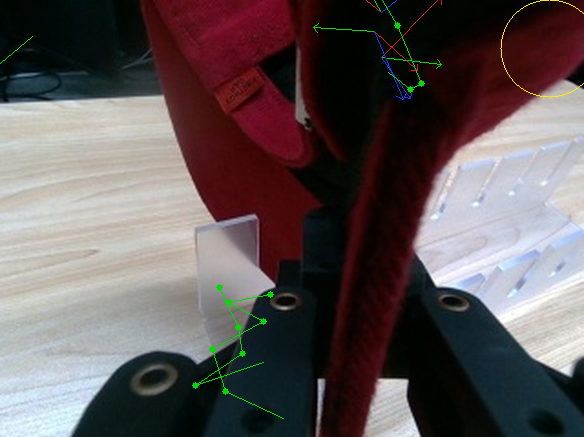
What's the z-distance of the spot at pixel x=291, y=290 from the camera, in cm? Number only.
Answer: 7.9
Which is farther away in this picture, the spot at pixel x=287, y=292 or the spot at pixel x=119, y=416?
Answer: spot at pixel x=287, y=292
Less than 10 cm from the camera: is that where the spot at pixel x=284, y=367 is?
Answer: Yep.
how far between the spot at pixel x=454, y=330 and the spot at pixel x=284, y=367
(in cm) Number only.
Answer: 3.0
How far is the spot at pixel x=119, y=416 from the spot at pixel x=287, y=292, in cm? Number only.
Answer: 3.6
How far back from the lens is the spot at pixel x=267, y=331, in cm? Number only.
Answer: 6.7
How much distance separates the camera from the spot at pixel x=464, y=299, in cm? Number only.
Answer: 7.6
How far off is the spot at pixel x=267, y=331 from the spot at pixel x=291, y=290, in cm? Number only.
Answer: 1.4
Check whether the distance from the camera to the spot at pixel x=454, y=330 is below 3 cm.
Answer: Nope.
